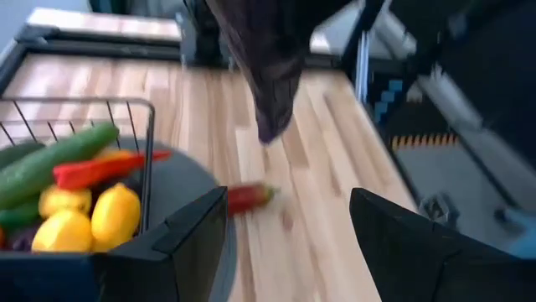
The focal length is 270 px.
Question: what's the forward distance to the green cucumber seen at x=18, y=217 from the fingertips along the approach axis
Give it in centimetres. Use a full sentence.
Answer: Moving straight along its axis, the tool tip reaches the level of the green cucumber seen at x=18, y=217 after 17.2 centimetres.

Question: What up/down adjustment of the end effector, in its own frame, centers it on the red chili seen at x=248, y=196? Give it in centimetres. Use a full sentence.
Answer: The TCP, moving up or down in the end effector's frame to center on the red chili seen at x=248, y=196, needs to go 14.3 centimetres down.

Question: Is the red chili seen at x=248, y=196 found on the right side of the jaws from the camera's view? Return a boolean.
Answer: False

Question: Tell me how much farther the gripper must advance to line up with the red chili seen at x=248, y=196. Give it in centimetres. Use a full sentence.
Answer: Projected onto the approach axis, the distance from the fingertips to the red chili seen at x=248, y=196 comes to 26.2 centimetres.

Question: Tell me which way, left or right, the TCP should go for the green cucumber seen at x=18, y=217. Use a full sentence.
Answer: The side of the gripper that the green cucumber seen at x=18, y=217 is on is the left.

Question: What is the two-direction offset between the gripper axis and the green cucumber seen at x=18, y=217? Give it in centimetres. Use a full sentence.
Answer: The alignment correction needed for the green cucumber seen at x=18, y=217 in the end effector's frame is 30.5 centimetres to the left and 12.2 centimetres down.

